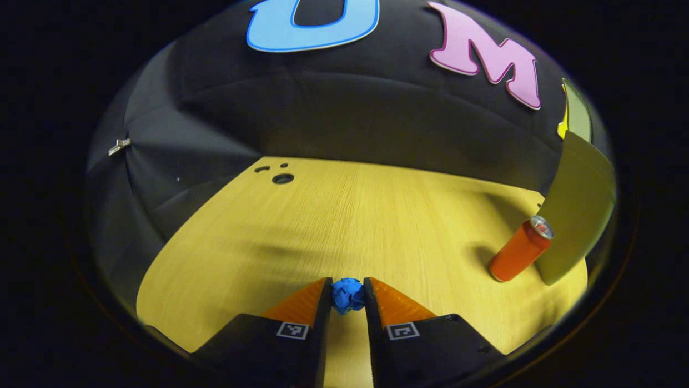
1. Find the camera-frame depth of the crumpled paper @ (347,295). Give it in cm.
11.5cm
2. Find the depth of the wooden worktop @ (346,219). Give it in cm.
28.8cm
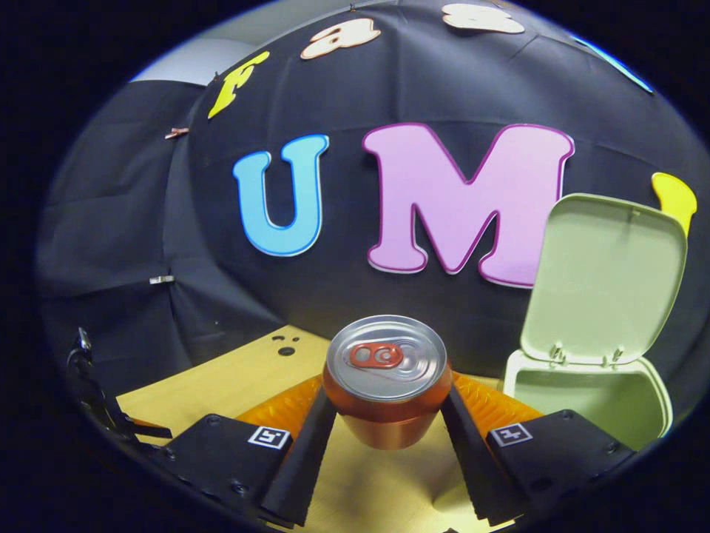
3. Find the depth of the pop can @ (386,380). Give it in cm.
9.1cm
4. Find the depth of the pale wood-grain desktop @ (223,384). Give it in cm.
53.9cm
